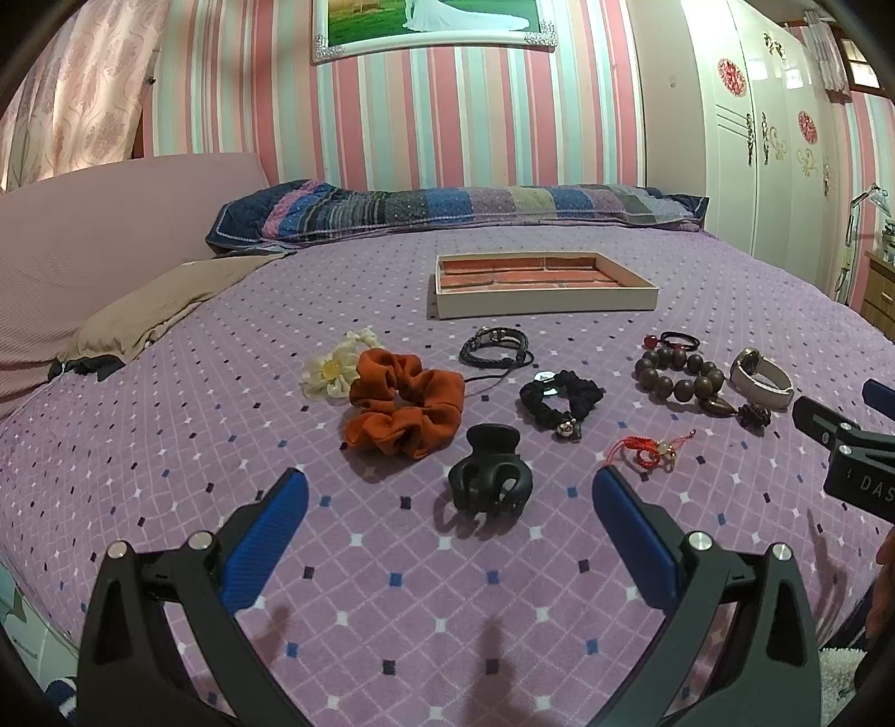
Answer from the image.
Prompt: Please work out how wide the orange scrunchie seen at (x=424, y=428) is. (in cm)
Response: It's about 8.2 cm across.

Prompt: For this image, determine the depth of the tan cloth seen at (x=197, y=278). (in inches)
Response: About 30.0 in.

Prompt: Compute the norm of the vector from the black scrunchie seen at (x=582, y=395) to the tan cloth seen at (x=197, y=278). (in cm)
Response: Just about 99.6 cm.

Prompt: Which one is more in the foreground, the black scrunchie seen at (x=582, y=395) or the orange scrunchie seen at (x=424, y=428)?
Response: The orange scrunchie.

